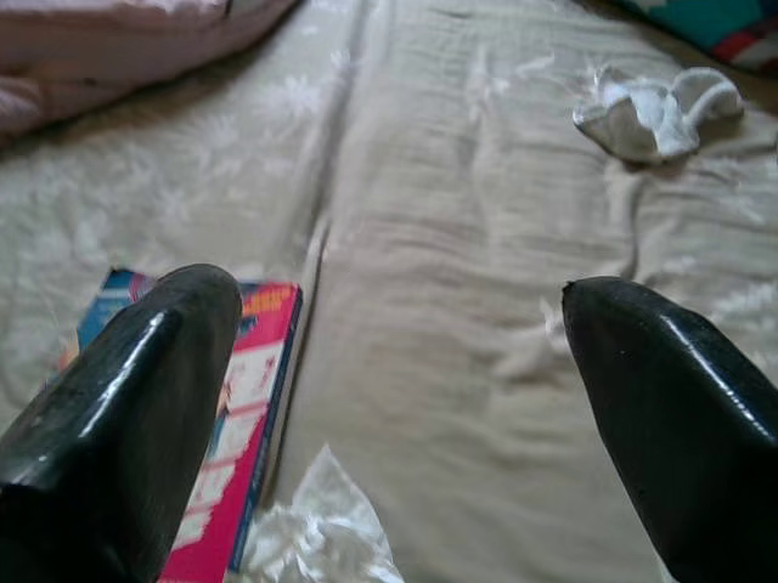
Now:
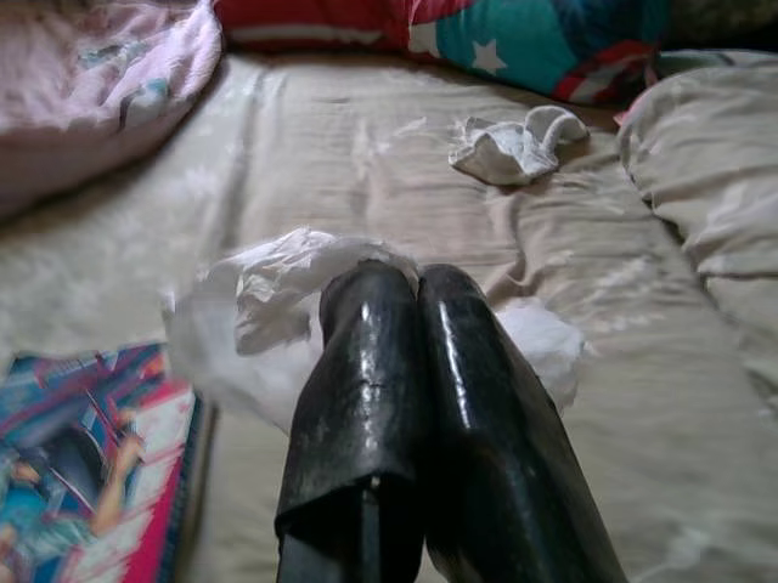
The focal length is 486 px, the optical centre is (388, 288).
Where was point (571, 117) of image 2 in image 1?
[730, 88]
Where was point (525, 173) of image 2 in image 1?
[660, 151]
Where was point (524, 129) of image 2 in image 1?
[669, 93]
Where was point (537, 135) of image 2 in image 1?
[683, 104]
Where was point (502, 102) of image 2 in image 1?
[647, 50]
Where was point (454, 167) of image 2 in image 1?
[578, 127]
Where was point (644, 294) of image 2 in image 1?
[767, 330]
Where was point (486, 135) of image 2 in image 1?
[628, 99]
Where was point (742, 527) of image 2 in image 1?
out of view
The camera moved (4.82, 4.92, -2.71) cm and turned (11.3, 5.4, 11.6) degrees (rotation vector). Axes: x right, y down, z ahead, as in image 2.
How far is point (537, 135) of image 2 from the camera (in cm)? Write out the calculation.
In image 1: (683, 104)
Lens distortion: small
Corrected for the turn = (683, 104) rotated by (-11.3, -5.4, -11.6) degrees = (580, 168)
Disparity in x = 580 - 537 = 43 px
Pixels from centre = 580 - 388 = 192 px
Depth = (focal length * move right - pixels from centre * move ahead) / disparity = (486 * 4.82 - 192 * (-2.71)) / 43 = (2342.52 - (-520.32)) / 43 = 2862.84 / 43 = 66.6 cm
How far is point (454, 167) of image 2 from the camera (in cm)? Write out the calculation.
In image 1: (578, 127)
Lens distortion: small
Corrected for the turn = (578, 127) rotated by (-11.3, -5.4, -11.6) degrees = (495, 203)
Disparity in x = 495 - 454 = 41 px
Pixels from centre = 495 - 388 = 107 px
Depth = (focal length * move right - pixels from centre * move ahead) / disparity = (486 * 4.82 - 107 * (-2.71)) / 41 = (2342.52 - (-289.97)) / 41 = 2632.49 / 41 = 64.2 cm
